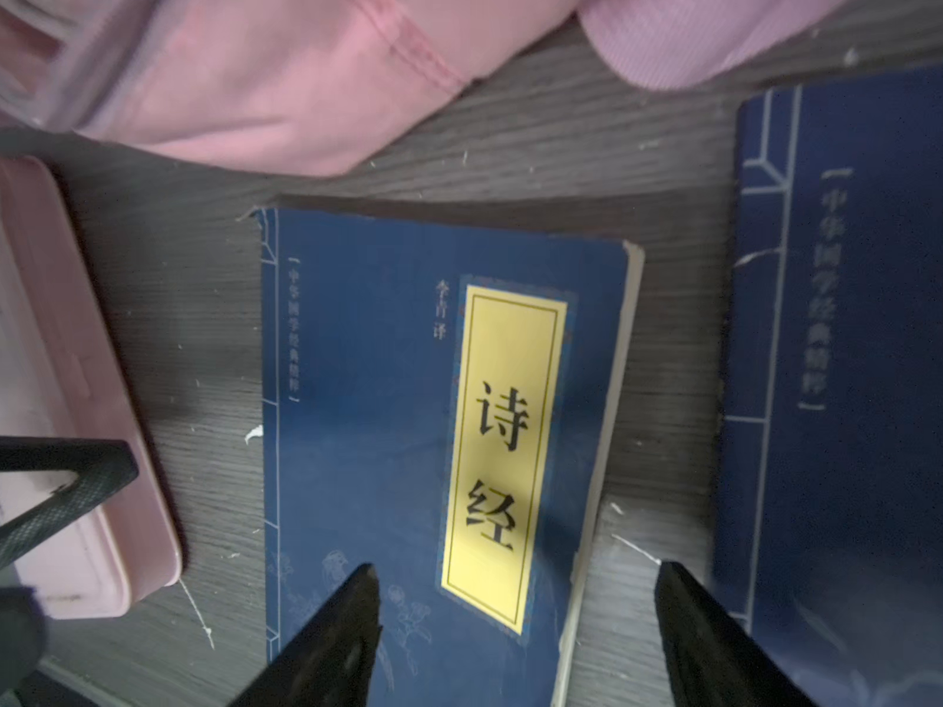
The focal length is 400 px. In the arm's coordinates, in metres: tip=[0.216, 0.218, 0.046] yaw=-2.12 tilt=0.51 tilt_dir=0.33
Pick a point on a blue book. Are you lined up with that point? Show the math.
Blue book: pixel (445, 340)
Going straight down, the gripper lands at: (543, 540)
Gap right in the picture ≈ -0.032 m
Gap up in the picture ≈ 0.051 m
Picture right, in the arm's axes = (cos(yaw), sin(yaw)) = (cos(-2.12), sin(-2.12)) = (-0.522, -0.853)
Picture up, in the arm's axes = (-sin(yaw), cos(yaw)) = (0.853, -0.522)
Move = gap right × picture right + gap up × picture up = -0.032 × (-0.522, -0.853) + 0.051 × (0.853, -0.522) = (0.060, 0.001) m
Goal = tip + move = (0.216, 0.218) + (0.060, 0.001) = (0.276, 0.219) m
Length of the move = √(0.060² + 0.001²) = 0.060 m
Lined up (within 0.02 m)? 0.060 ≥ 0.02, so no
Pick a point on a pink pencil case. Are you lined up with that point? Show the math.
Pink pencil case: pixel (111, 575)
Going straight down, the gripper lands at: (543, 540)
Gap right in the picture ≈ -0.194 m
Gap up in the picture ≈ -0.051 m
Picture right, in the arm's axes = (cos(yaw), sin(yaw)) = (cos(-2.12), sin(-2.12)) = (-0.522, -0.853)
Picture up, in the arm's axes = (-sin(yaw), cos(yaw)) = (0.853, -0.522)
Move = gap right × picture right + gap up × picture up = -0.194 × (-0.522, -0.853) + (-0.051) × (0.853, -0.522) = (0.058, 0.192) m
Goal = tip + move = (0.216, 0.218) + (0.058, 0.192) = (0.274, 0.410) m
Length of the move = √(0.058² + 0.192²) = 0.201 m
Lined up (within 0.02 m)? 0.201 ≥ 0.02, so no
